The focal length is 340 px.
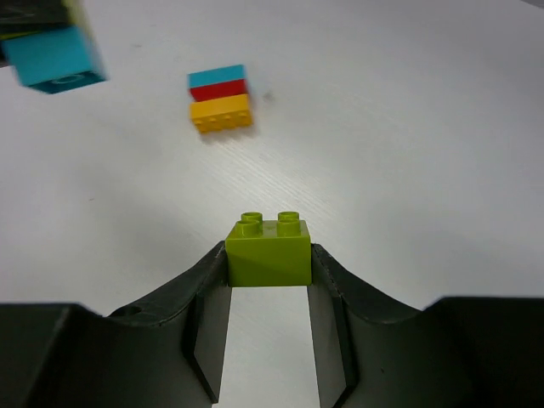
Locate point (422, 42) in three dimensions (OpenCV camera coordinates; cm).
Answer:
(17.4, -18.2, 37.7)

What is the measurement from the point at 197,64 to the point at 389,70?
22.5cm

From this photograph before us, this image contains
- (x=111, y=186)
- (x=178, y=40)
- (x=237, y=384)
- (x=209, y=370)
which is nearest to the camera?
(x=209, y=370)

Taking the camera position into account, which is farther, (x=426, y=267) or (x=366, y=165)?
(x=366, y=165)

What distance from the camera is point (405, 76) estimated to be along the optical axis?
0.368 meters

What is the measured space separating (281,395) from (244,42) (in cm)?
38.4

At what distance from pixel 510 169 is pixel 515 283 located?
0.361ft

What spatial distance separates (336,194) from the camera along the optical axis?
1.113 feet

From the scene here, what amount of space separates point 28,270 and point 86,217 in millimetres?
82

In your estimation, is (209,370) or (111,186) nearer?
(209,370)

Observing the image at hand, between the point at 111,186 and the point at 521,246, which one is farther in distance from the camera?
the point at 111,186

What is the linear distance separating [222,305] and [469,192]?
30.0cm

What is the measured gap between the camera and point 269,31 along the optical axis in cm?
40.7

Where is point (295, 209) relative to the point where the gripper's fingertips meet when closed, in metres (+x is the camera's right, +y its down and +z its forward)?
(0.027, -0.014, 0.191)

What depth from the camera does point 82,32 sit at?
0.148 meters

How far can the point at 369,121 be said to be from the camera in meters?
0.357

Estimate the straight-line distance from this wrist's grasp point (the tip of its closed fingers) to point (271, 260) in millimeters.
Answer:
27

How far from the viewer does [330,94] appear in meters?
0.372

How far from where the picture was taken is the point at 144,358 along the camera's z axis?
5.2 centimetres

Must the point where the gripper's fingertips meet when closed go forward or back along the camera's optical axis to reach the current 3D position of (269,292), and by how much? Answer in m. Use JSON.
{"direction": "forward", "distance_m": 0.171}

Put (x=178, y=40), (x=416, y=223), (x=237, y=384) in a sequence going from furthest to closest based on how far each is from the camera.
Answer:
(x=178, y=40), (x=416, y=223), (x=237, y=384)

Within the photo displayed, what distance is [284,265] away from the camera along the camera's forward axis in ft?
0.401

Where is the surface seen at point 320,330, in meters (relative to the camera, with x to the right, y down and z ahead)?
(0.016, 0.038, 0.100)

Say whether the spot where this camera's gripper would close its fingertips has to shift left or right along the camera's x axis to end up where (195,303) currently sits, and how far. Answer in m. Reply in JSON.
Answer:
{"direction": "left", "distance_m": 0.018}

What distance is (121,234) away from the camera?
1.163 ft

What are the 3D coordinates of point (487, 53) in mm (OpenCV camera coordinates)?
(240, -163, 364)

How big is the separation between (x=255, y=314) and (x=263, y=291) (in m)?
0.023
